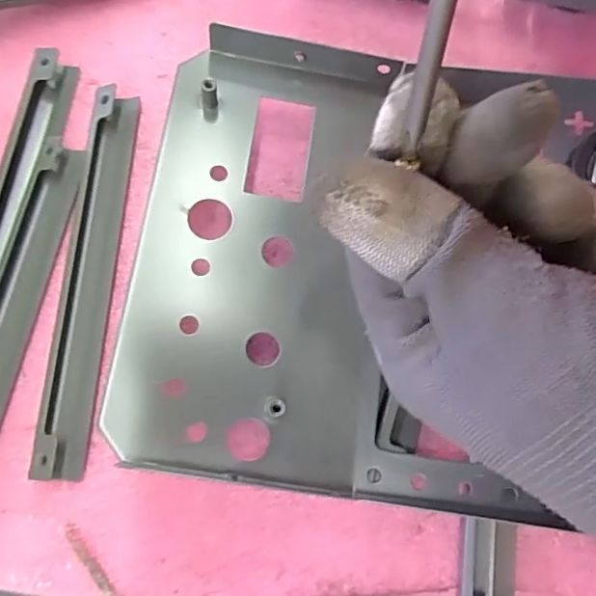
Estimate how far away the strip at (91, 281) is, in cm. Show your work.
Endpoints: (113, 84), (47, 480)
Actual size: about 14.8 cm
Size in pixels = sqrt((113 - 47)^2 + (480 - 84)^2) = 401 px
Focal length: about 570 px
Distance = focal length * actual size / size in pixels = 570 * 14.8 / 401 = 21.0 cm
